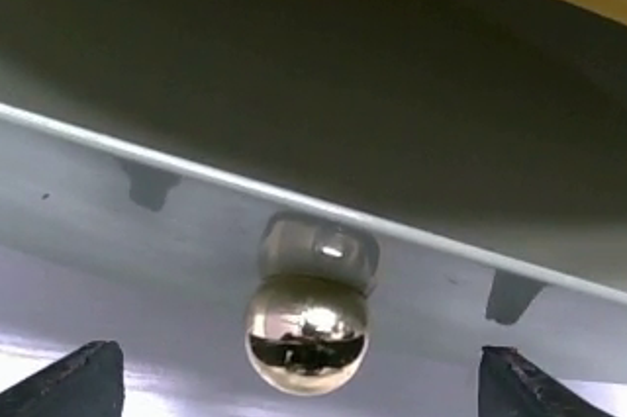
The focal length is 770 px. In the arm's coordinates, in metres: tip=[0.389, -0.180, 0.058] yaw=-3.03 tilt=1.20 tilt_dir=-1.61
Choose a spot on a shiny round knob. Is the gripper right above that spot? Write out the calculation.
Shiny round knob: pixel (306, 322)
Spot straight below the gripper: (296, 362)
Offset right in the image ≈ -0.005 m
Offset up in the image ≈ 0.003 m
Image right, in the arm's axes = (cos(yaw), sin(yaw)) = (cos(-3.03), sin(-3.03)) = (-0.994, -0.111)
Image up, in the arm's axes = (-sin(yaw), cos(yaw)) = (0.111, -0.994)
Move = offset right * image right + offset up * image up = -0.005 * (-0.994, -0.111) + 0.003 * (0.111, -0.994) = (0.005, -0.002) m
Goal = tip + move = (0.389, -0.180) + (0.005, -0.002) = (0.394, -0.182) m
Length of the move = sqrt(0.005^2 + (-0.002)^2) = 0.005 m
Lined up (within 0.02 m)? 0.005 < 0.02, so yes
